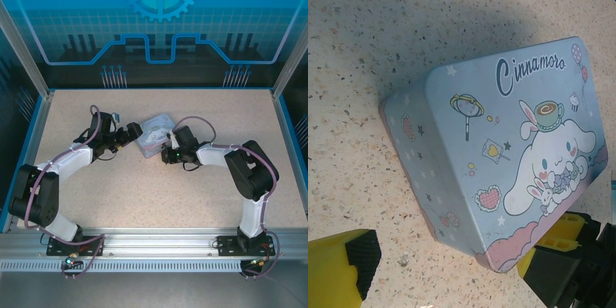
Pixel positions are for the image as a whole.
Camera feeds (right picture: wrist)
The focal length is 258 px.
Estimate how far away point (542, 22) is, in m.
0.321
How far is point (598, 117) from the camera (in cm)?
24.6
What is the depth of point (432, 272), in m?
0.205
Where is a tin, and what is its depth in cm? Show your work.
Location: (506, 123)
Edges: (479, 58), (523, 255)
Span in the image = sqrt((523 - 479)^2 + (255 - 58)^2) = 202 px
Real span: about 12.8 cm
Depth = focal length * real span / span in the image = 258 * 12.8 / 202 = 16.3 cm
